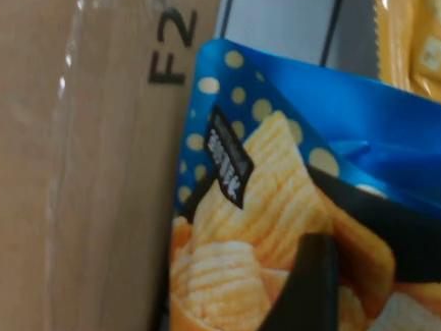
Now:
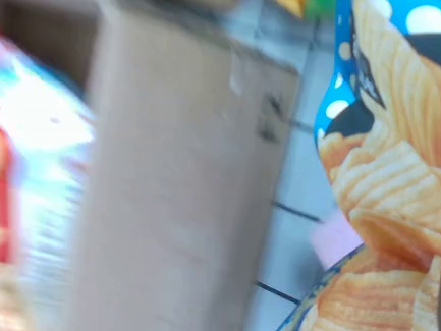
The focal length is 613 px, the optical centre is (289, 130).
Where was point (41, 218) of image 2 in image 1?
out of view
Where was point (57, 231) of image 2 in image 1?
out of view
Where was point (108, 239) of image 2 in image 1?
out of view
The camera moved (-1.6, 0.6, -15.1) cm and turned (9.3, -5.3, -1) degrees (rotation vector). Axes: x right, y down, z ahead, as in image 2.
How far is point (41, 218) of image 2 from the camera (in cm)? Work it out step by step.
In image 1: out of view, so can't triangulate
Depth by eye ≈ 31.2 cm
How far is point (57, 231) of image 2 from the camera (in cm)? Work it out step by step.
In image 1: out of view, so can't triangulate
Depth by eye ≈ 30.5 cm
